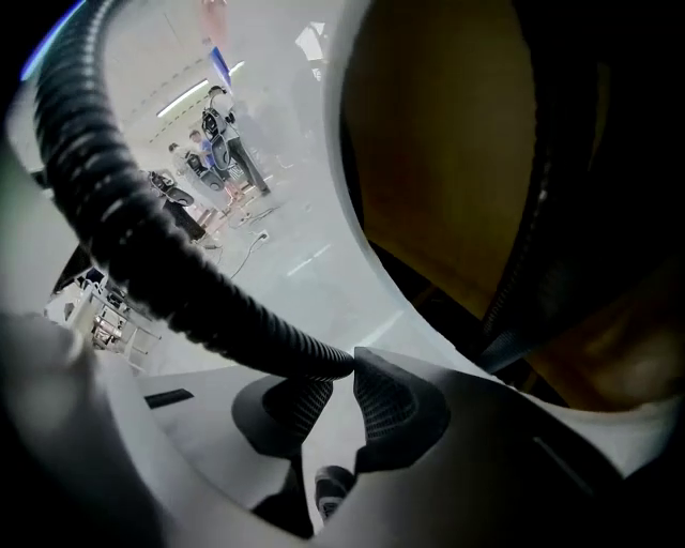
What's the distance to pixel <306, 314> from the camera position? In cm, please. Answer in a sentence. Measured from the camera, pixel <306, 314> is 61.1 centimetres away.
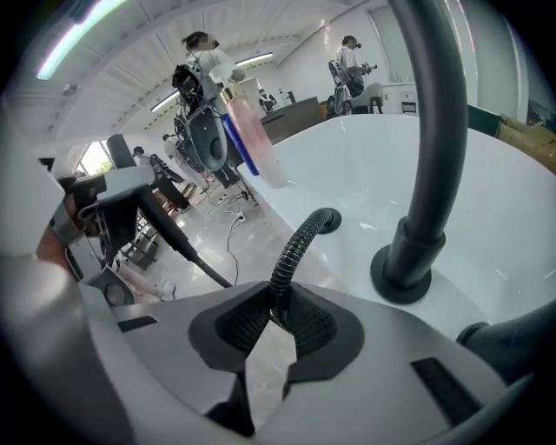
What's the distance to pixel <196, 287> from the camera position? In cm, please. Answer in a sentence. Measured from the camera, pixel <196, 287> is 95.5 centimetres away.
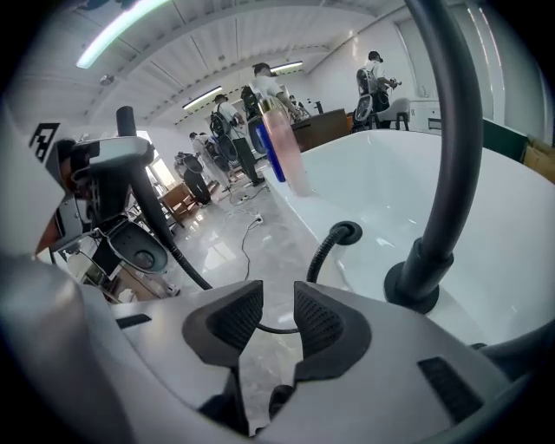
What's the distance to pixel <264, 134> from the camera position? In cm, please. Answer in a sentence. Measured from the camera, pixel <264, 134> is 33.5 centimetres away.
